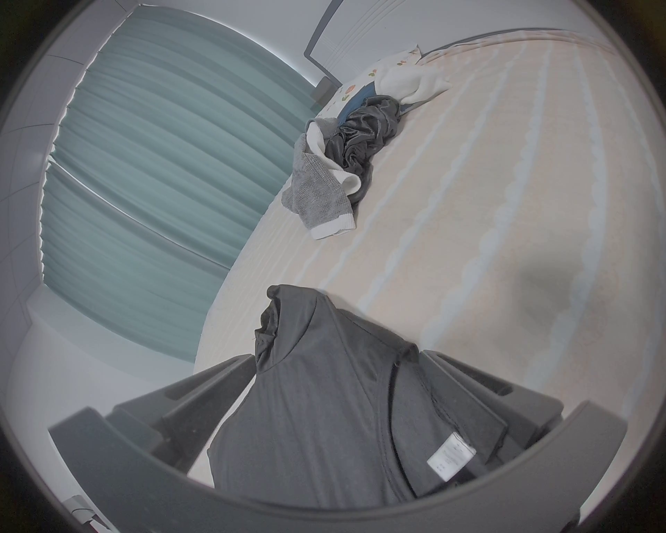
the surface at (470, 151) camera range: 0.16 m
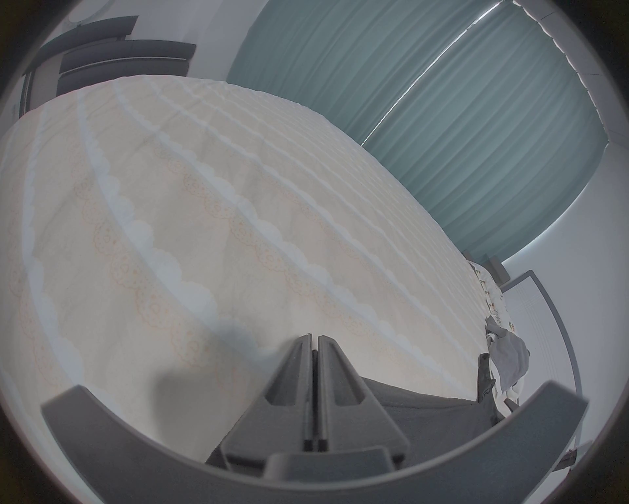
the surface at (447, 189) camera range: 1.11 m
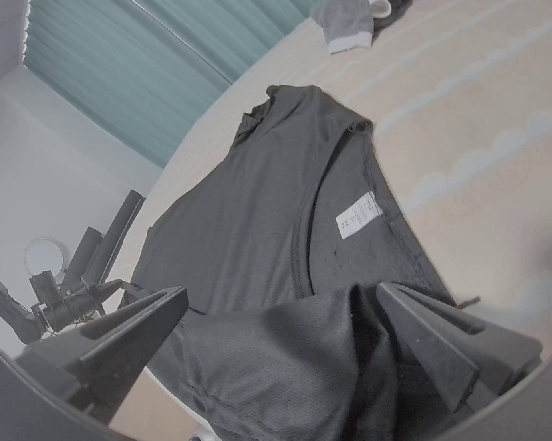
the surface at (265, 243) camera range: 0.19 m
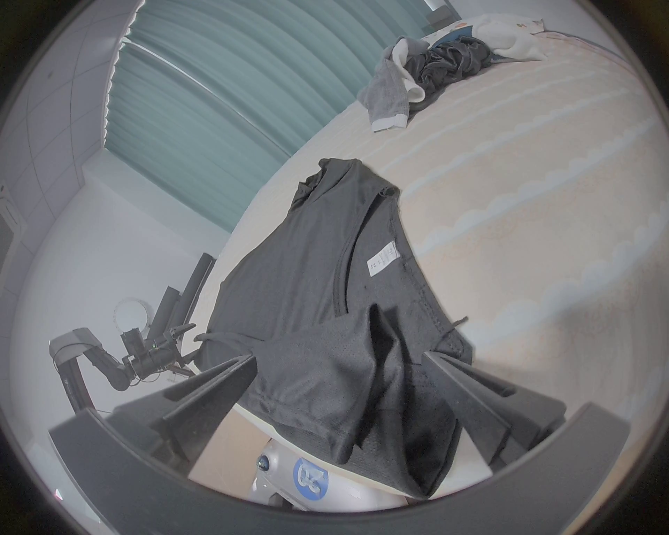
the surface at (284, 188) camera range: 0.66 m
